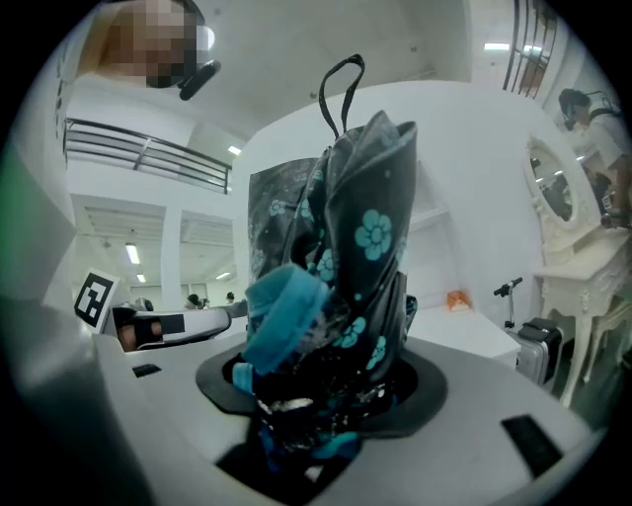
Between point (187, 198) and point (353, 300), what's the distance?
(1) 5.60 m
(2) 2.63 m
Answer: (2)
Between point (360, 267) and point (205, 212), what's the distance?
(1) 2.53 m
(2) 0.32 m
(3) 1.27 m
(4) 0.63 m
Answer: (1)
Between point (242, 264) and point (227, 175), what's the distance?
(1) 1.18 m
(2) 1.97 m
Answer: (2)
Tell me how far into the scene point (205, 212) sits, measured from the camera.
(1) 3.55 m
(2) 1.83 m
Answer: (2)
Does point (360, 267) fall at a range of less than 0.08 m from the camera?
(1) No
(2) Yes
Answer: (2)
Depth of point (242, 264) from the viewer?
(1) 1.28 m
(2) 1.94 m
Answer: (2)
